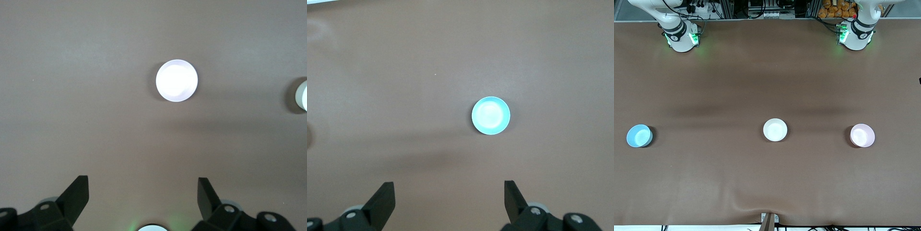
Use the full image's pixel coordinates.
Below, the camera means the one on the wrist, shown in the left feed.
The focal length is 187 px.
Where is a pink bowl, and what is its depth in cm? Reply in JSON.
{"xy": [176, 81], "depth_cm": 57.5}
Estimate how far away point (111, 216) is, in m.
0.681
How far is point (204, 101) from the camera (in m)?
0.589
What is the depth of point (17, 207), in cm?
67.5
